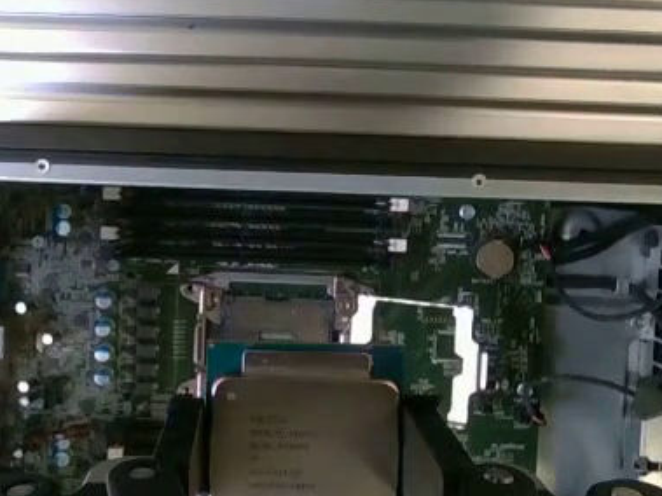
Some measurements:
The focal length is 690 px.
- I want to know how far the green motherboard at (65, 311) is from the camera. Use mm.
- approximately 358 mm
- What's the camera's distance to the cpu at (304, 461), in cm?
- approximately 15.6 cm
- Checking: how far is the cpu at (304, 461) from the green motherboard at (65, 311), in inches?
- approximately 9.6 in
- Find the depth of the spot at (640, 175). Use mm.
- approximately 229 mm
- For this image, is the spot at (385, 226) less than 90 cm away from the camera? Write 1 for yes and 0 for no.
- 1
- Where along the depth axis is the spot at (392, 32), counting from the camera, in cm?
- approximately 38.6 cm
